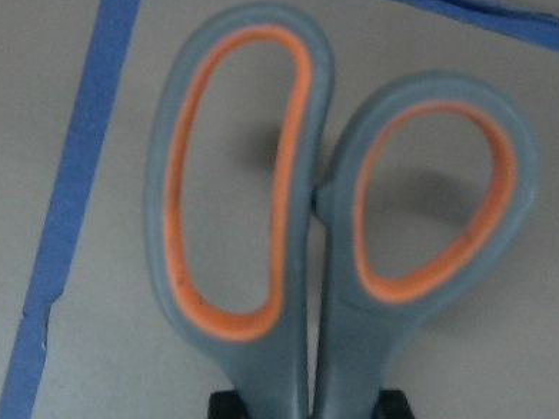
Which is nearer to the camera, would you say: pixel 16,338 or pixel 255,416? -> pixel 255,416
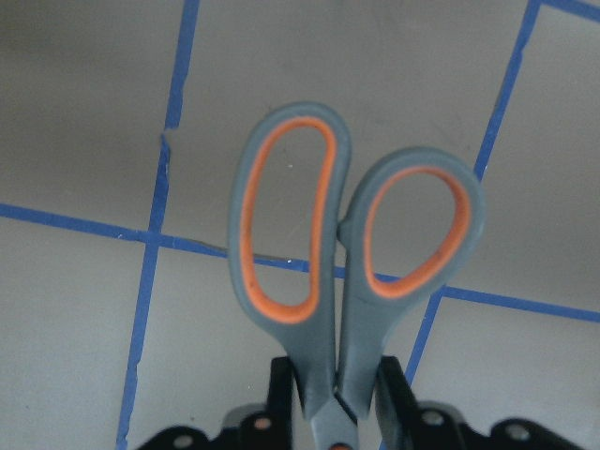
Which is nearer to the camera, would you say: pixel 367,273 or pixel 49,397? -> pixel 367,273
